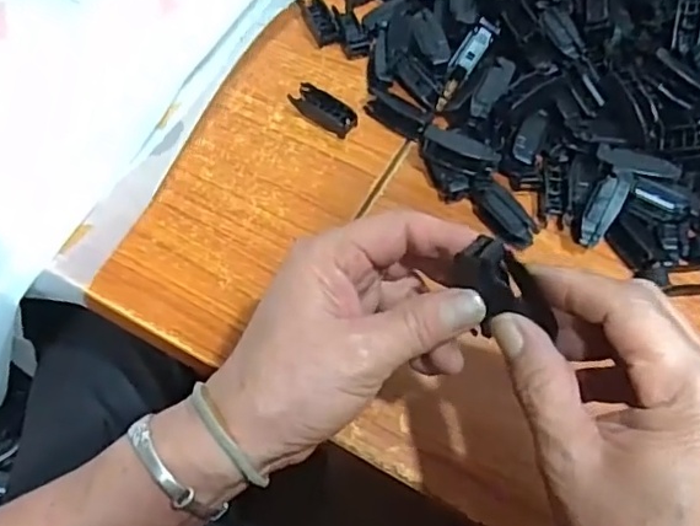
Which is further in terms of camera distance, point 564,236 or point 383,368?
point 564,236

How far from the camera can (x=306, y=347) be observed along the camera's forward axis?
273 mm

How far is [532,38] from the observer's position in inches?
17.85

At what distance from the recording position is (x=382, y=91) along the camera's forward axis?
0.47m

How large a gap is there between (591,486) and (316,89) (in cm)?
31.4

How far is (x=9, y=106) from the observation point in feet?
1.45

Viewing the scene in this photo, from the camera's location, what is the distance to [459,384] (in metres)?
0.38

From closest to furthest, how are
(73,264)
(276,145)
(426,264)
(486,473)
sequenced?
(426,264), (486,473), (73,264), (276,145)

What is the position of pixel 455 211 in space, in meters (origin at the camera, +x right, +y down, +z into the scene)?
(0.066, -0.032, 0.436)

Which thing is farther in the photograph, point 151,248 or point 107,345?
point 107,345

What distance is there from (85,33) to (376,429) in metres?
0.33

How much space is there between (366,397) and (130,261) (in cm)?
19.6

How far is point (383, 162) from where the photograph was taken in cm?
45.1

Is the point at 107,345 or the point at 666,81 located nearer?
the point at 666,81

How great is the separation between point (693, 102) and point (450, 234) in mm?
225

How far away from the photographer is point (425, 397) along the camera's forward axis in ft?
1.24

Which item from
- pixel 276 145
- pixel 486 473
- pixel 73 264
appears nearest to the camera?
pixel 486 473

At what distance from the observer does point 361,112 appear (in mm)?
471

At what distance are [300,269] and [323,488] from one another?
2.309ft

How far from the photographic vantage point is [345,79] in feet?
1.59

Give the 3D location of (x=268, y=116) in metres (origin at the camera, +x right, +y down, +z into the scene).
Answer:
(-0.056, -0.100, 0.466)

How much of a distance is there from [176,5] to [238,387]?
0.34m

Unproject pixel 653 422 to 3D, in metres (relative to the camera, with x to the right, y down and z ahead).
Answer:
(0.102, 0.053, 0.235)
